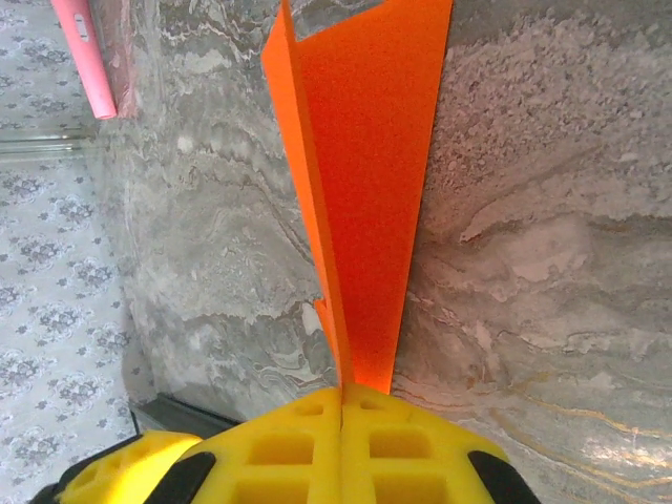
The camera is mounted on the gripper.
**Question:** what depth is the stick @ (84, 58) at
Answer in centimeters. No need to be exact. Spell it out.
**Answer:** forty-two centimetres

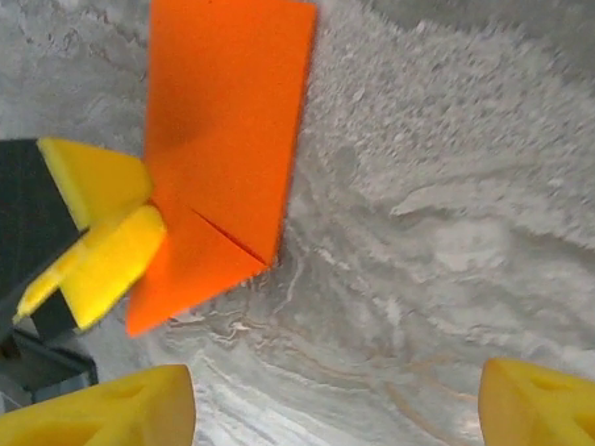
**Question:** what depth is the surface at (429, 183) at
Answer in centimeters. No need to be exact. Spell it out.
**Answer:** fifteen centimetres

